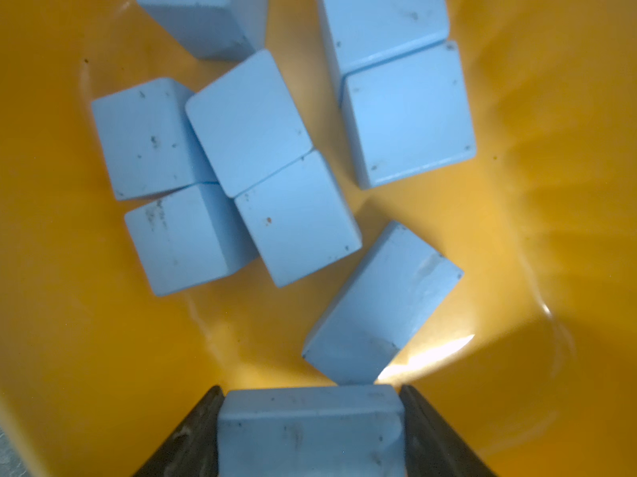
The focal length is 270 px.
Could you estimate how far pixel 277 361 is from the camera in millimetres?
122

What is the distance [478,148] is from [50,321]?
15.7 centimetres

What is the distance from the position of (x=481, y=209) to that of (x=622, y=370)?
6.7 centimetres

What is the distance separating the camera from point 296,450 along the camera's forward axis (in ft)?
0.262

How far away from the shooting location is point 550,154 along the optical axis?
0.279 feet

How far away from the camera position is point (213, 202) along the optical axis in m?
0.088

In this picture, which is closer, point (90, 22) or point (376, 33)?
point (376, 33)

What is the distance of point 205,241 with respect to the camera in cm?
8.6

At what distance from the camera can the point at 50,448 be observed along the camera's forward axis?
0.075 metres

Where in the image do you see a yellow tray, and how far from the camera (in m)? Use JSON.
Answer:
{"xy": [55, 248], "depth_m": 0.091}

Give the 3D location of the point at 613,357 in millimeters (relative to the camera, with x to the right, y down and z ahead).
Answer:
(101, 38, 93)

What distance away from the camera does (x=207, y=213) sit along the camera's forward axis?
84mm

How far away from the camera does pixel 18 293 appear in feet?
0.258

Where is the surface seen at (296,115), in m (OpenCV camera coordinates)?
(-0.007, -0.034, 0.078)

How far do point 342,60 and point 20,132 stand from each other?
11.2 cm

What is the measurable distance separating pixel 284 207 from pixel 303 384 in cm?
8.2

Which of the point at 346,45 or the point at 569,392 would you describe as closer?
the point at 346,45
